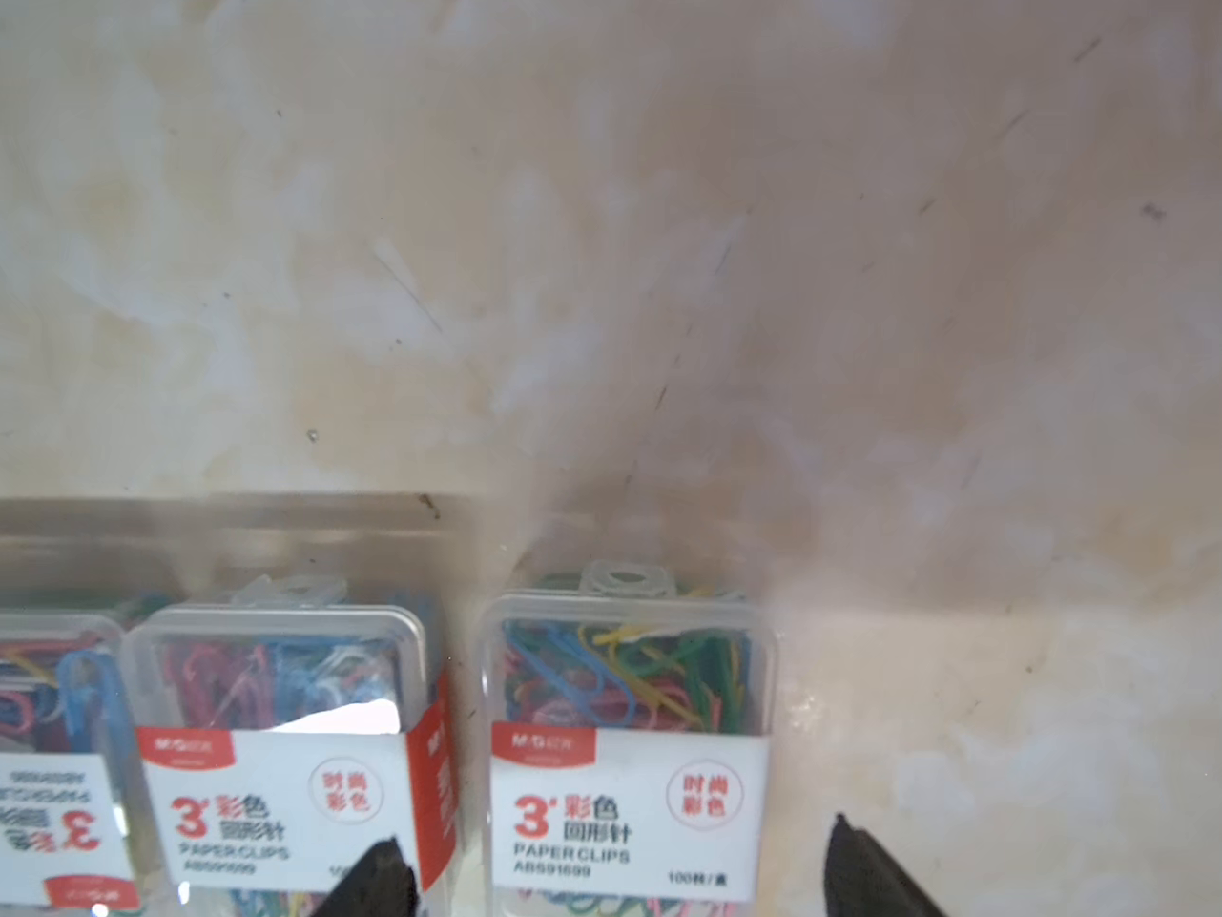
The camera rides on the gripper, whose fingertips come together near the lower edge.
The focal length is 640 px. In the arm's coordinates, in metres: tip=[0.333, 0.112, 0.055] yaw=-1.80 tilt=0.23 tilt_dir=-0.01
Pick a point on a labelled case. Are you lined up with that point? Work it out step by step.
Labelled case: at (623, 669)
Spot straight below the gripper: (627, 794)
Gap right in the image ≈ -0.002 m
Gap up in the image ≈ 0.020 m
Image right, in the arm's axes = (cos(yaw), sin(yaw)) = (cos(-1.80), sin(-1.80)) = (-0.227, -0.974)
Image up, in the arm's axes = (-sin(yaw), cos(yaw)) = (0.974, -0.227)
Move = gap right × image right + gap up × image up = -0.002 × (-0.227, -0.974) + 0.020 × (0.974, -0.227) = (0.020, -0.003) m
Target = tip + move = (0.333, 0.112) + (0.020, -0.003) = (0.353, 0.109) m
Length of the move = √(0.020² + (-0.003)²) = 0.02022 m
Lined up (within 0.02 m)? 0.02022 ≥ 0.02, so no
